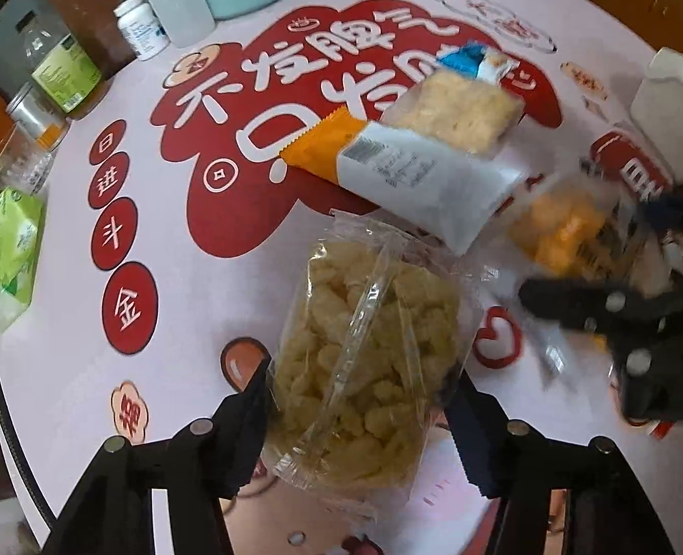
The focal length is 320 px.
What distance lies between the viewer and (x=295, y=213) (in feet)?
0.559

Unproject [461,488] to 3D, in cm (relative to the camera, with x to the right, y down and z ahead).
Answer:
(5.5, 9.9, 11.6)

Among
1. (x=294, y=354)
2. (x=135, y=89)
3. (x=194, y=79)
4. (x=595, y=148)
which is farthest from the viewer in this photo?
(x=135, y=89)

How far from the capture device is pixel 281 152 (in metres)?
0.174

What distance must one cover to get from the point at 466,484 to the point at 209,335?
0.489ft

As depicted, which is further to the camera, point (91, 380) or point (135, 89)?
point (135, 89)

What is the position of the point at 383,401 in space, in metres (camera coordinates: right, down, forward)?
(0.012, 0.035, 0.084)

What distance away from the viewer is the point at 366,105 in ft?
0.632

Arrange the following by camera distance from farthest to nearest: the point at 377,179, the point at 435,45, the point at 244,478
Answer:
the point at 435,45 > the point at 377,179 > the point at 244,478

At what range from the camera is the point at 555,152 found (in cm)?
16.6

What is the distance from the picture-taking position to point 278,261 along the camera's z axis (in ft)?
0.533

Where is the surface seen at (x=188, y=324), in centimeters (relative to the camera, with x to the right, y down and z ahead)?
(-8.4, 2.5, 15.7)

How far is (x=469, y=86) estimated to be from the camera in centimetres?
15.4

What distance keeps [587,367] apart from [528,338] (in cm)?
4.2

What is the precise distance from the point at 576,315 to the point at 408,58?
230 millimetres

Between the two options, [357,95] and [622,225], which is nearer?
[622,225]

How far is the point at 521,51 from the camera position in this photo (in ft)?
0.680

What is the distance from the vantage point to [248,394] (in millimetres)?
89

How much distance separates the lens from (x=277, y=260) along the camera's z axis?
0.162m

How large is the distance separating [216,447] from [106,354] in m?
0.152

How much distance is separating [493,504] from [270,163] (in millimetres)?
228

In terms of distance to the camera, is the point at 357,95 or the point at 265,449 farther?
the point at 357,95

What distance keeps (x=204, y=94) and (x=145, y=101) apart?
0.086 m
